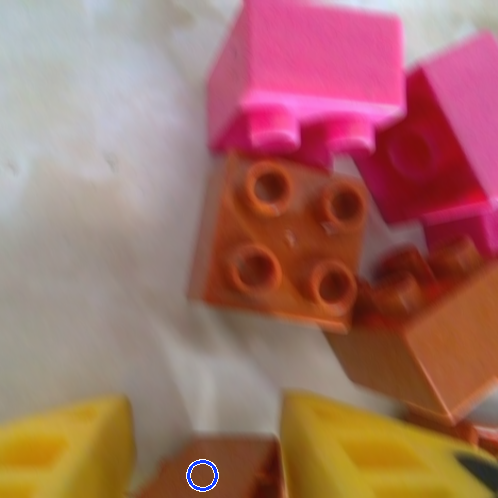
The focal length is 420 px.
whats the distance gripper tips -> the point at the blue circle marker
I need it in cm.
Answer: About 2.0cm.
